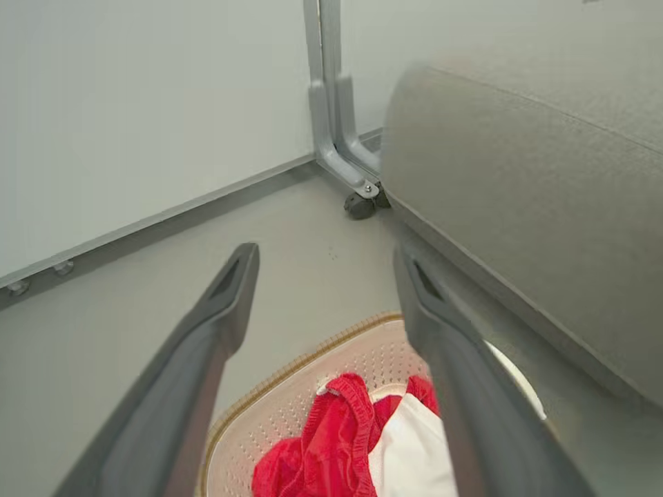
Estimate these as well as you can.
Depth reading at the surface at 493,114 (cm)? Leave out the unit.
39.4
Has the surface at 276,261 got more than 40 cm of space between it and the camera? Answer yes or no.
yes
What's the range from the camera to the surface at 466,419 (cm)? Leave out the unit.
6.2
From where the camera stands, is the surface at 203,112 or the surface at 56,139 closer?
surface at 56,139
Could you work out the distance between the surface at 459,178 and the surface at 330,369 (cm)? Leave out the unit.
29.4
